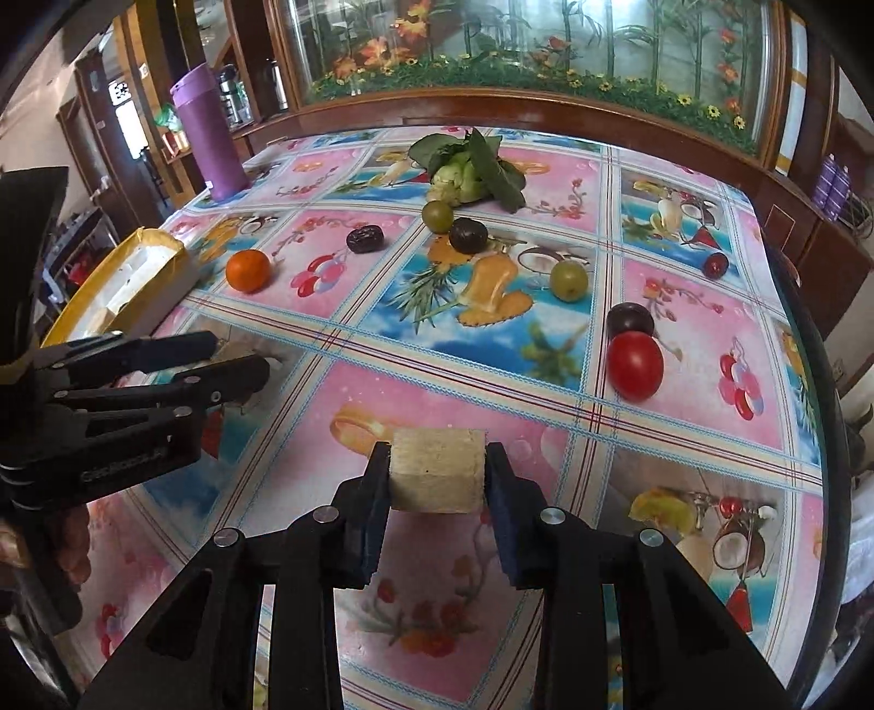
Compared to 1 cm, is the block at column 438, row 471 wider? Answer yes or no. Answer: yes
